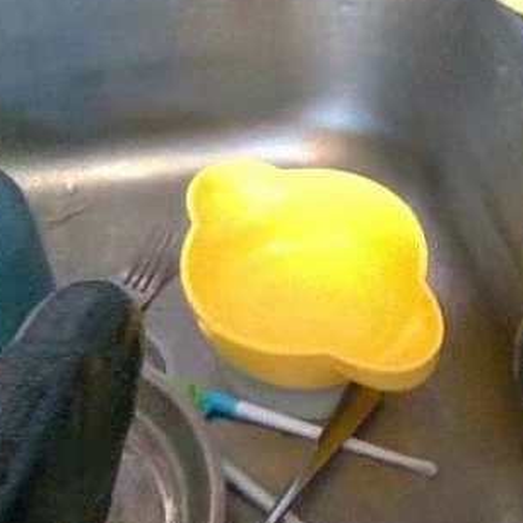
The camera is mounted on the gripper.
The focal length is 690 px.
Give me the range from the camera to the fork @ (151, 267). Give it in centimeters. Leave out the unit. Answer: 36
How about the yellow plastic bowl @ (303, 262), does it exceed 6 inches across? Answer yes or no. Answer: no
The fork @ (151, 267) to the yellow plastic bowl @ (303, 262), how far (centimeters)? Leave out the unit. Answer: 10
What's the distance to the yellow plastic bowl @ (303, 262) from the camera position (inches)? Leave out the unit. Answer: 12
